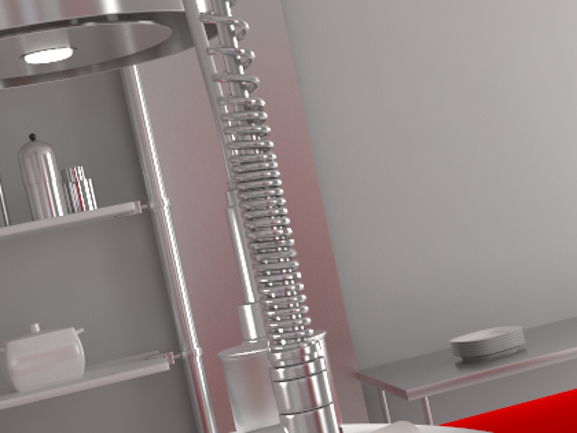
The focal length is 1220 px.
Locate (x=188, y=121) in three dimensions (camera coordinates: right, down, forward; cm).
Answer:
(-35, -34, 441)

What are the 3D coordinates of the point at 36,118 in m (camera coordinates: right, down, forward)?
(-0.87, -0.34, 4.39)

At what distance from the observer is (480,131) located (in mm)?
4657

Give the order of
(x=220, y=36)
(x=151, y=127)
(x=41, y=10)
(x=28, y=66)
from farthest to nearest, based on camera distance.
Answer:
(x=151, y=127) → (x=28, y=66) → (x=41, y=10) → (x=220, y=36)

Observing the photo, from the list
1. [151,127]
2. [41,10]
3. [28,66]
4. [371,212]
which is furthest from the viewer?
[371,212]

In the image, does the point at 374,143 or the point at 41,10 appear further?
the point at 374,143

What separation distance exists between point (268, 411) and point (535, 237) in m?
2.86

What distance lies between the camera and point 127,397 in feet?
14.5

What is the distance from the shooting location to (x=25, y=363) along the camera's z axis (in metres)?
3.92

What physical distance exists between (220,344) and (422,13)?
1462mm

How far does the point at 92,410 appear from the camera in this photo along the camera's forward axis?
4.38 metres

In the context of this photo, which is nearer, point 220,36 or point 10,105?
point 220,36

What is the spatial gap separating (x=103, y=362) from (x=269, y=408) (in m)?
2.48

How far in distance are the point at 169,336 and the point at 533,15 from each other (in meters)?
1.86

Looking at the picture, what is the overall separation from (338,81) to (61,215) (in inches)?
48.1

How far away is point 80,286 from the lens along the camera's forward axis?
439cm

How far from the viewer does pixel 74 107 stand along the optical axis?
441 cm

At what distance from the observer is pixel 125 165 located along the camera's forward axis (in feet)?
14.5

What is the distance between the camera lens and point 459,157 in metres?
4.64

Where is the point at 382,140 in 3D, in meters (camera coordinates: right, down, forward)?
(0.36, -0.28, 4.59)

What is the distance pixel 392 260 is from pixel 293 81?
76 centimetres

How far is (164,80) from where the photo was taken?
4.40 metres

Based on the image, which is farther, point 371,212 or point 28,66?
point 371,212
